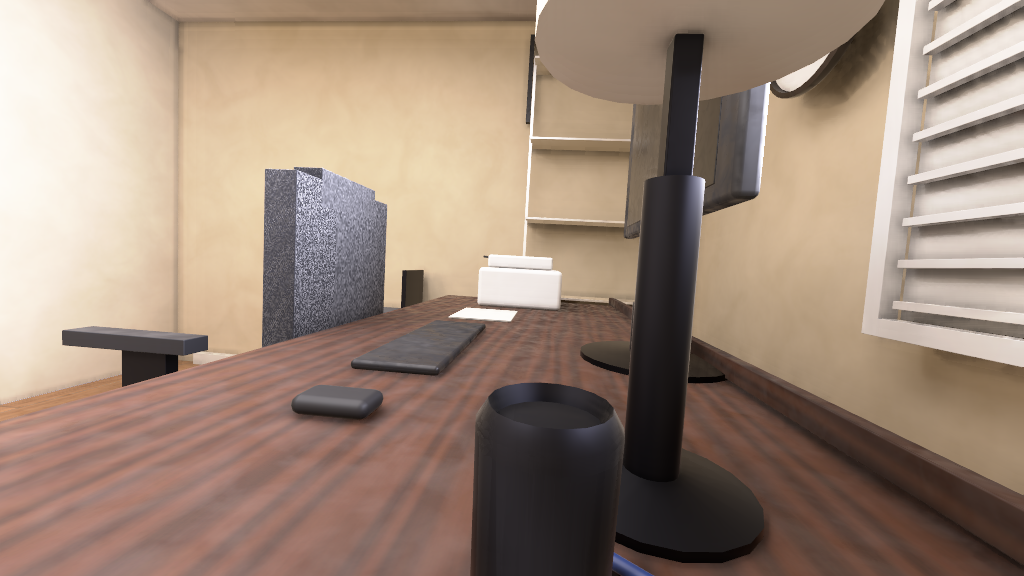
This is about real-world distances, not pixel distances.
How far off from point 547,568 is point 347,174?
3.156m

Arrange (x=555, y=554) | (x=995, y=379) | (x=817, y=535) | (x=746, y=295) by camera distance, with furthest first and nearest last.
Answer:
(x=746, y=295) > (x=995, y=379) > (x=817, y=535) > (x=555, y=554)

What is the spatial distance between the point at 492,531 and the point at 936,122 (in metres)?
1.451

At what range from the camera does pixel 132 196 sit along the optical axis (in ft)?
8.849

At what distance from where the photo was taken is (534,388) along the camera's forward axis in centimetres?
22.4

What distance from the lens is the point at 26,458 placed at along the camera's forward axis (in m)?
0.341

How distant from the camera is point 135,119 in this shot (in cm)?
268.5

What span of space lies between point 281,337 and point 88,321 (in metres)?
2.730

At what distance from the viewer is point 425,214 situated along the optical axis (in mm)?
2840

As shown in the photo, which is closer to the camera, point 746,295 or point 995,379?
point 995,379

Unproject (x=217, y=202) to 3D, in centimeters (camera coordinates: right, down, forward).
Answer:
(-232.8, -67.6, 299.4)

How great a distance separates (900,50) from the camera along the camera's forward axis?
1.019 meters

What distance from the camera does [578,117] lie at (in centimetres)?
269.5

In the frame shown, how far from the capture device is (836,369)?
135.2cm

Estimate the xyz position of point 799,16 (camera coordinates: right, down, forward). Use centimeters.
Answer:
(21.9, -20.7, 28.9)

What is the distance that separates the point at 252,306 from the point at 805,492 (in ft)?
11.625

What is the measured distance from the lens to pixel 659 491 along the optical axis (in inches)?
12.41

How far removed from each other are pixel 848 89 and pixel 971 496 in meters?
1.636

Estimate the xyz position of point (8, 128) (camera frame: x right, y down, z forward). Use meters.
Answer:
(-2.747, -0.870, 2.066)

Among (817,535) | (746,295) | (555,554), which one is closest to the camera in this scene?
(555,554)

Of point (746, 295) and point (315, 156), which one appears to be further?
point (315, 156)

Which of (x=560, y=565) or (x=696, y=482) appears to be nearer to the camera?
(x=560, y=565)

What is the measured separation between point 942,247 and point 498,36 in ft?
8.939
